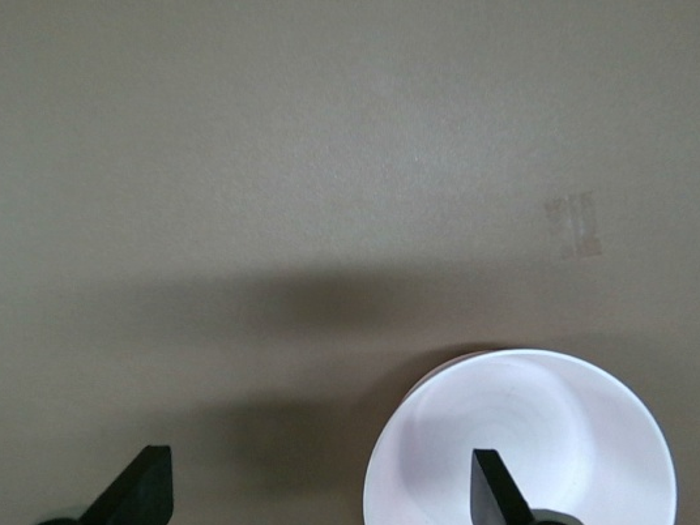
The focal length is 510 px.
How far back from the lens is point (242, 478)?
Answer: 23.5 cm
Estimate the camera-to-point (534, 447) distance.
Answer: 23.1 cm
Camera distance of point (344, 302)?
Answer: 22.8 cm
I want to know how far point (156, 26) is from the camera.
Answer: 22.1 cm
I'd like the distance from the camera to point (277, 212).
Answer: 22.6 cm
